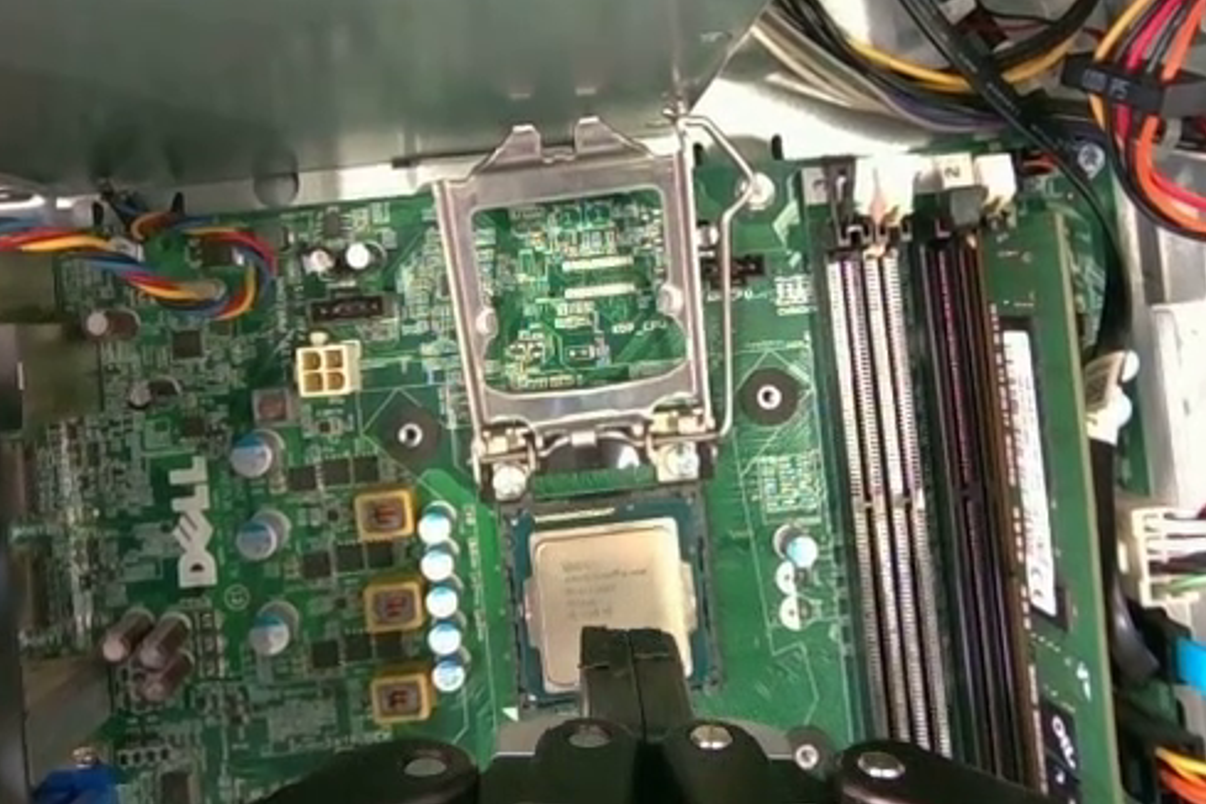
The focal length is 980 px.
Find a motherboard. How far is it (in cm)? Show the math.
Pixel: (758, 418)
Edges: (30, 495), (1093, 488)
Size in the image = sqrt((1093 - 30)^2 + (495 - 488)^2) = 1063 px
Real size: about 20.6 cm
Distance from the camera = focal length * real size / size in the image = 980 * 20.6 / 1063 = 19.0 cm
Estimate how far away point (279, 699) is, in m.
0.200
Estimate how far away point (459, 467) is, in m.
0.204
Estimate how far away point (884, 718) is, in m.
0.202
